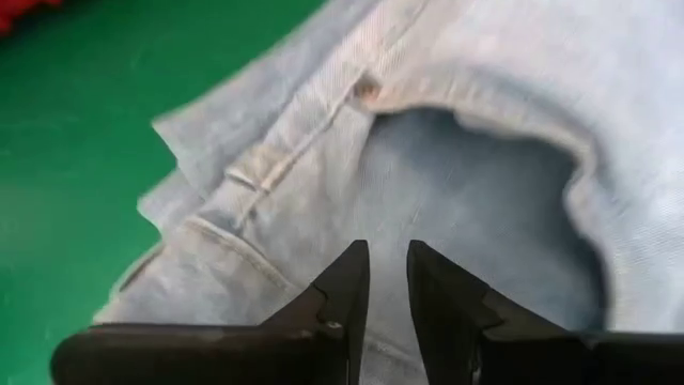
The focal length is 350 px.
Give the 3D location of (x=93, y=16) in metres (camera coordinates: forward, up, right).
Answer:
(0.210, 0.110, -0.154)

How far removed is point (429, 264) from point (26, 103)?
24.3 centimetres

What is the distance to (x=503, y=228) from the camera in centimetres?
12.7

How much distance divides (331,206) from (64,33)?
0.209 metres

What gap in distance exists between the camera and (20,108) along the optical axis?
0.196m

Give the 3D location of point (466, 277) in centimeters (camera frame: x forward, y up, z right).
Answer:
(7.8, -1.8, 2.7)

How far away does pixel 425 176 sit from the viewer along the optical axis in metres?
0.135

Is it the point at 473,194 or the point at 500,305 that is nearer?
the point at 500,305

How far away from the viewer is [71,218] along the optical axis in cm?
17.9

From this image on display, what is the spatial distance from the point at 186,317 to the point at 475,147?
0.118m

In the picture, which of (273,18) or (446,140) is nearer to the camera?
(446,140)

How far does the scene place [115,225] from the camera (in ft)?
0.581

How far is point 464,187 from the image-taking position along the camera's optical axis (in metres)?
0.133

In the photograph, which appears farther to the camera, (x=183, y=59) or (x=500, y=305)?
(x=183, y=59)

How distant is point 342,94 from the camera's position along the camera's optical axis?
134 mm

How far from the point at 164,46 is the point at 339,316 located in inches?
8.17

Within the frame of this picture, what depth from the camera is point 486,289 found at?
7.2cm
